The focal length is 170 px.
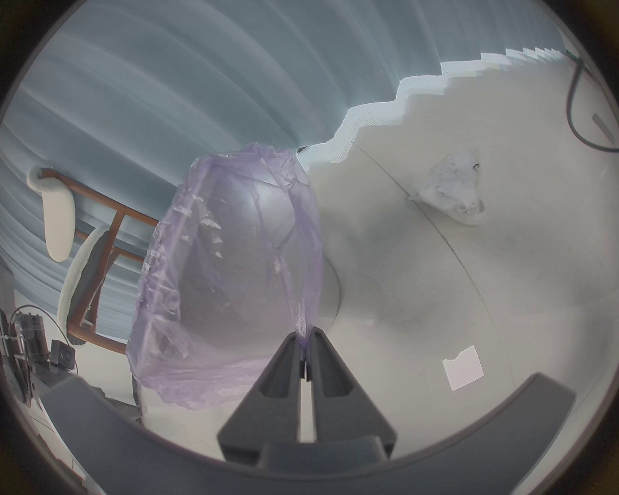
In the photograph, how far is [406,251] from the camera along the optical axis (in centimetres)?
22.7

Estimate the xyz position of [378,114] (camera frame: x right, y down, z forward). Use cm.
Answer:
(18.8, -36.1, 36.2)

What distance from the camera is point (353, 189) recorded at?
12.96 inches

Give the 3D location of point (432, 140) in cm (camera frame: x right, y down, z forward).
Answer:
(24.1, -20.7, 24.6)

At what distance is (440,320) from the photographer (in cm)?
16.7

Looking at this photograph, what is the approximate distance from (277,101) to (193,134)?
24.2cm

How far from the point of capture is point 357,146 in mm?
366

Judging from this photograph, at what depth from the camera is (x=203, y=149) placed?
0.40m

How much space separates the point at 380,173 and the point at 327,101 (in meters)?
0.24

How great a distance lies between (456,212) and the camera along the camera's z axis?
6.31 inches

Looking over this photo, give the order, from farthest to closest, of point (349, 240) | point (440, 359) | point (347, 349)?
point (349, 240)
point (347, 349)
point (440, 359)

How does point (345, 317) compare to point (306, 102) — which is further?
point (306, 102)

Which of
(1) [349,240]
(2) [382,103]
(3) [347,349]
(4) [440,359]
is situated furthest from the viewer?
(2) [382,103]

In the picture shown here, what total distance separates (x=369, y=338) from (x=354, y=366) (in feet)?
0.16

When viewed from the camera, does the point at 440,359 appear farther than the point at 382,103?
No

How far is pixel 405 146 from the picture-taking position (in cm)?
28.1

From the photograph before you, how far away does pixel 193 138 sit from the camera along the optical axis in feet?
1.18

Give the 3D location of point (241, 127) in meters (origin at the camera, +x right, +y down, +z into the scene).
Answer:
(-0.161, -0.284, 0.328)

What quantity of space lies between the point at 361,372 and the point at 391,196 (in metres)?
0.29

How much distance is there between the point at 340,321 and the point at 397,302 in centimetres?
9.2

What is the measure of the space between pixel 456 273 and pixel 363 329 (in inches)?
5.96

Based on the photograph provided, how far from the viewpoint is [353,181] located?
0.34 m
